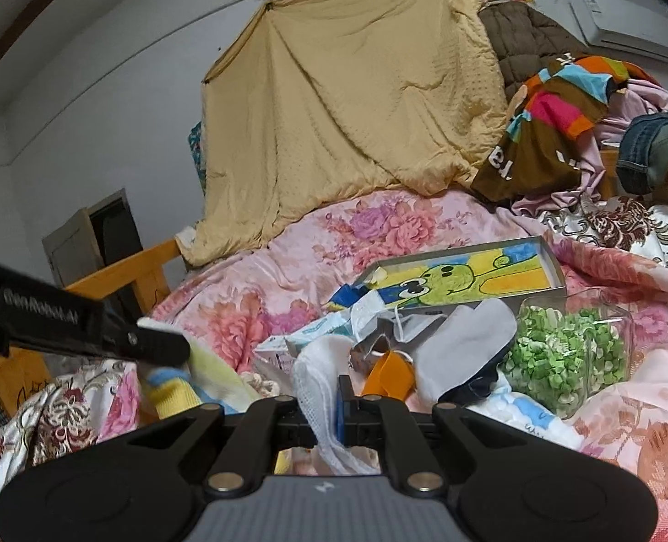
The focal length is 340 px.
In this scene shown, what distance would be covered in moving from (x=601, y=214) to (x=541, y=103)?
0.350 meters

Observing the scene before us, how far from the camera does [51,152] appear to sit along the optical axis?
60.60 inches

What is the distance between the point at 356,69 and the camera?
3.835 ft

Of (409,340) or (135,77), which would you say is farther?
(135,77)

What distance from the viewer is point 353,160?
1076 millimetres

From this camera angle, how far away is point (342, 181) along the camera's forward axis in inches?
40.14

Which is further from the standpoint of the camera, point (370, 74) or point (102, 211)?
point (102, 211)

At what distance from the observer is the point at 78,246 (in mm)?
1453

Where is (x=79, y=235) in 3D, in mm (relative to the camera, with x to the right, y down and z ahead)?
(-1329, -219, 1410)

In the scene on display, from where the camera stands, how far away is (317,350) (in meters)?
0.129

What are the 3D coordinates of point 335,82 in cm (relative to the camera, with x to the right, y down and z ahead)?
(1.1, -73.2, 117.0)

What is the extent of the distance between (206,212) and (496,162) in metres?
1.052

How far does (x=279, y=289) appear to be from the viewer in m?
0.750

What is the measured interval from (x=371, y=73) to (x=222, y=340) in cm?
115.5

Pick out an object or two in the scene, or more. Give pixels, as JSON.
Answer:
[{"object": "white mesh cloth", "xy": [317, 386]}]

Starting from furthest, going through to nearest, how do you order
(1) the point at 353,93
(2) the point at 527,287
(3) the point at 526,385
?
(1) the point at 353,93 > (2) the point at 527,287 > (3) the point at 526,385

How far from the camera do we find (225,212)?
120.7 centimetres

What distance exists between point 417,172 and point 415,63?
0.573m
